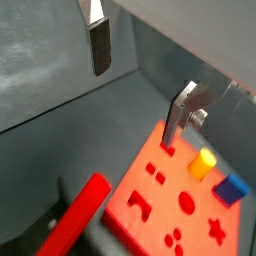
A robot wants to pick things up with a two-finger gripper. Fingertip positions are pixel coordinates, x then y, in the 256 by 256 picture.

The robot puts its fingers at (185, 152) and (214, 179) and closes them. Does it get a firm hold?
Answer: Yes

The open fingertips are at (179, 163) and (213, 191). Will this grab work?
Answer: No

